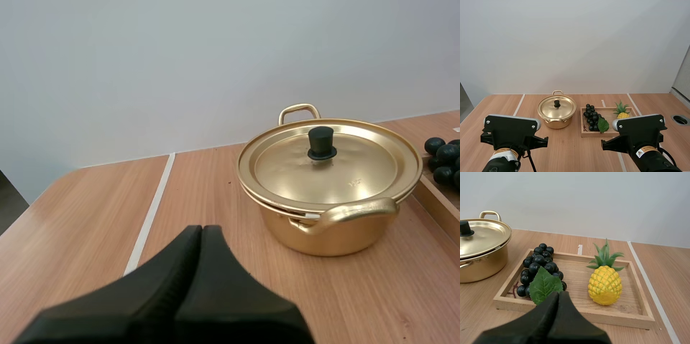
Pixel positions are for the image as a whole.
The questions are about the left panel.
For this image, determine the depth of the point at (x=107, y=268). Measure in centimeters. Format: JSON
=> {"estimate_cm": 30.3}
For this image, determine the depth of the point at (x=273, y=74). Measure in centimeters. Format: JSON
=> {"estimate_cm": 43.5}
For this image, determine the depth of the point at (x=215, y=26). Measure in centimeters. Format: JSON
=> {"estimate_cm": 39.8}
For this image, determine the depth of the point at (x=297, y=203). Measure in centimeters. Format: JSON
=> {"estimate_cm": 22.6}
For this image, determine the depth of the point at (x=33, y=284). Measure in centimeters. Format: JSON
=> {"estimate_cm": 30.1}
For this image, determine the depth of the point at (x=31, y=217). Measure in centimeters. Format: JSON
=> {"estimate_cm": 42.1}
